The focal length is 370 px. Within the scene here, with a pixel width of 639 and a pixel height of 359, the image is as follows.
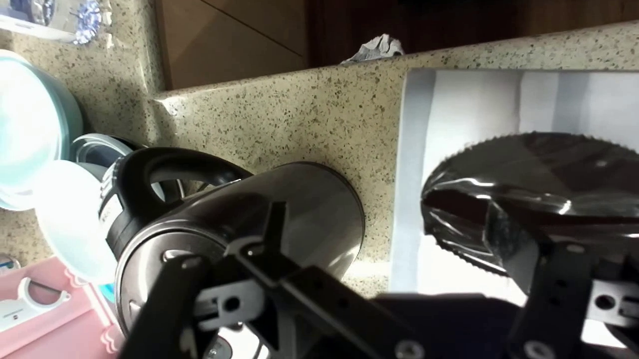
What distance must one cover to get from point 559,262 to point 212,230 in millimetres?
182

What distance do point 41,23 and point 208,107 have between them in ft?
0.732

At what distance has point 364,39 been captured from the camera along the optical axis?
4.077 feet

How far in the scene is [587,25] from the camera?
1.062m

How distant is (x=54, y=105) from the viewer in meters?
0.435

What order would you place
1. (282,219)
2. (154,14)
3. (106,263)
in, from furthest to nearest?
(154,14)
(106,263)
(282,219)

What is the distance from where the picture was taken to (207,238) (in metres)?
0.226

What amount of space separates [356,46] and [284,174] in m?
0.997

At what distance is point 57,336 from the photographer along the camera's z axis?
50.1 cm

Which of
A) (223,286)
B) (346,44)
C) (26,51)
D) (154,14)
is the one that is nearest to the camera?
(223,286)

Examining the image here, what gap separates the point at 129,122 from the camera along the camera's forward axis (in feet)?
1.701

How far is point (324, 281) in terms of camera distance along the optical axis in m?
0.094

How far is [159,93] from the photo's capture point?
507mm

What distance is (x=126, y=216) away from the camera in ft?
0.829

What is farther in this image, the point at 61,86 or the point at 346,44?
the point at 346,44

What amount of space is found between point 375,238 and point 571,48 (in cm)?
28.2

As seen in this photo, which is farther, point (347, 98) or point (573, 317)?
point (347, 98)

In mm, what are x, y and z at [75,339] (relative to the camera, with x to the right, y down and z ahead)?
(-343, 223, 511)

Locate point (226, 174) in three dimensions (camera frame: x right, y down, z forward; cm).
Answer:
(-10.7, -0.6, 41.4)

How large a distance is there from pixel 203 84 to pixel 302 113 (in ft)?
0.938

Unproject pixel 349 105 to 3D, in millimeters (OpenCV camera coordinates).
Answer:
(33, -87, 428)

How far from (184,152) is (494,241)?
0.308 meters
